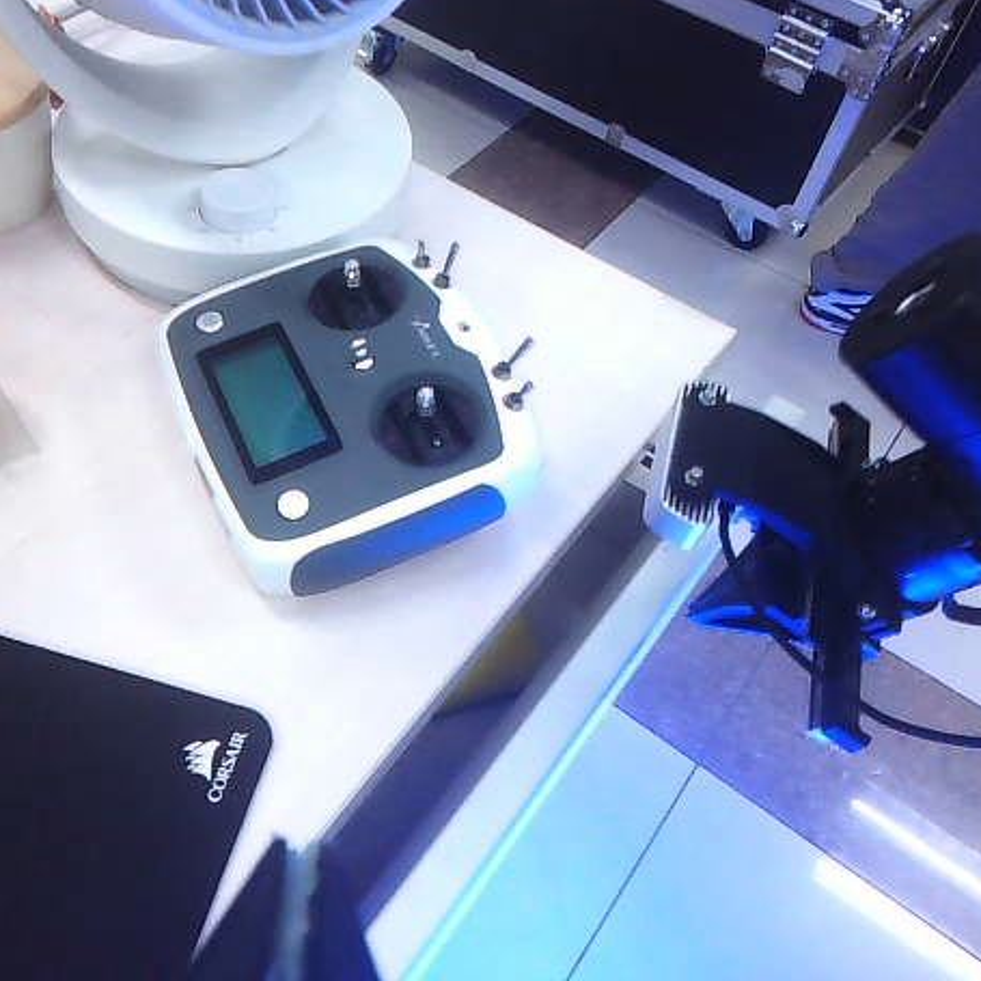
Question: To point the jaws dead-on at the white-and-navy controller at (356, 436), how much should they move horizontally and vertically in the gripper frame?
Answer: left 1.1 cm, down 12.0 cm

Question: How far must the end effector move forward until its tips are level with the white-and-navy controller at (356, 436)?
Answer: 32.3 cm

